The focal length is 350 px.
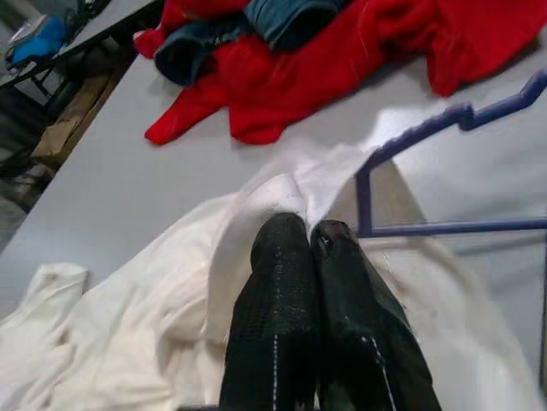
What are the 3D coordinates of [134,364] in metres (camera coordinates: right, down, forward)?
(-0.100, 0.111, 0.246)

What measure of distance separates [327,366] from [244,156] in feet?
0.96

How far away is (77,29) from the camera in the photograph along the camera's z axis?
1.23 m

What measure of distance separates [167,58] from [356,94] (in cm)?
23.6

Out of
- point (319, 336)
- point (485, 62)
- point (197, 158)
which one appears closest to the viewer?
point (319, 336)

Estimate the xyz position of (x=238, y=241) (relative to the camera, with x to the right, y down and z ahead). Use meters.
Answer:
(-0.011, 0.010, 0.104)

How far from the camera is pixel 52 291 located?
37.6 cm

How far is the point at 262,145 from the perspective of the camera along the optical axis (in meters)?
0.33

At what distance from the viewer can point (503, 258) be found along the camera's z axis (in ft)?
0.61

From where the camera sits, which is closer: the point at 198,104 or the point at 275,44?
the point at 275,44

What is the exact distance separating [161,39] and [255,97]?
0.20 metres

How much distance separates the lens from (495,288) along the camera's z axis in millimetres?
179

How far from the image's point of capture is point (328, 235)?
79 millimetres

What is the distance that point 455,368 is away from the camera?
0.17m

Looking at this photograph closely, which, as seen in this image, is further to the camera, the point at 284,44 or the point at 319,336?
the point at 284,44

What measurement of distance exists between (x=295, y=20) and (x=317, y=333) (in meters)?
0.28

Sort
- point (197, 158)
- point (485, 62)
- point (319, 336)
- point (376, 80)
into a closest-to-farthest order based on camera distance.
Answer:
point (319, 336), point (485, 62), point (376, 80), point (197, 158)

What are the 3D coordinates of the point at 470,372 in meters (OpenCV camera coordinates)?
(0.094, 0.079, 0.165)

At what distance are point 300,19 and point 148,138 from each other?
0.27m

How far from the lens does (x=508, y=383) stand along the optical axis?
154 mm

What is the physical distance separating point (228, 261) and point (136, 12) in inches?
41.92

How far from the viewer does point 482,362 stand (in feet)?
0.54

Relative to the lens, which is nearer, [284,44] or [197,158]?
[284,44]
